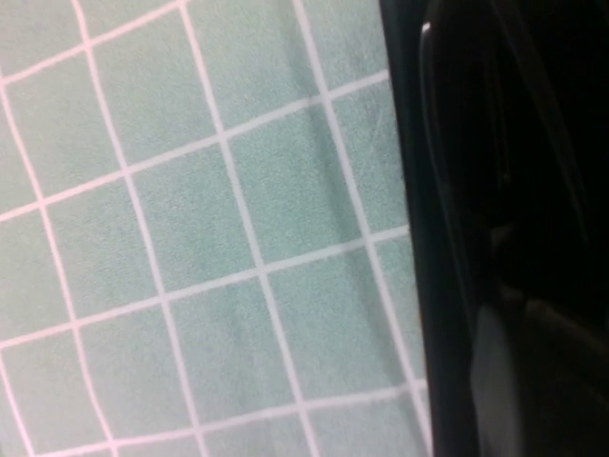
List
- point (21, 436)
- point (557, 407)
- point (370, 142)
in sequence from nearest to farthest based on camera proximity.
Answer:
point (557, 407)
point (370, 142)
point (21, 436)

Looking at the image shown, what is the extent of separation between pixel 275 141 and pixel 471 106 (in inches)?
2.47

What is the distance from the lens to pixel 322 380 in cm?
18.9

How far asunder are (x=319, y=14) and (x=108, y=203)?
9.9cm

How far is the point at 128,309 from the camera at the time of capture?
8.30 inches

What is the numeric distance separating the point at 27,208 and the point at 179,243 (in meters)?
0.066

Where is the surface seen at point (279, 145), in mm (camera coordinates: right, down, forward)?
(-8, -31, 188)

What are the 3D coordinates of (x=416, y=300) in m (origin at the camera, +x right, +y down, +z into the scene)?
(0.035, 0.018, 0.178)

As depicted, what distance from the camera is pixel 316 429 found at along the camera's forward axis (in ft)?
0.626

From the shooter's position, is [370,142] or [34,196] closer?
[370,142]

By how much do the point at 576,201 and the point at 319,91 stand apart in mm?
82

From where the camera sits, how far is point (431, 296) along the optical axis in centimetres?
16.9

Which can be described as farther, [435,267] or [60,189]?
[60,189]

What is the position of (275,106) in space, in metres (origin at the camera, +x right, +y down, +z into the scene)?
(-0.009, -0.044, 0.187)

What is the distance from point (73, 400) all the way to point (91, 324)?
0.102 ft

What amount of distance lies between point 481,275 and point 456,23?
6.9cm

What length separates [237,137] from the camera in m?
0.192

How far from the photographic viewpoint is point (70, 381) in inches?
8.69

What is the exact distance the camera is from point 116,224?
0.210 m

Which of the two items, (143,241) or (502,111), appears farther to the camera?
(143,241)

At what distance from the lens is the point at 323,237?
0.608ft

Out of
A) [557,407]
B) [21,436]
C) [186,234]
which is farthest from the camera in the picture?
[21,436]

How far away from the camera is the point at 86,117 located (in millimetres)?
210
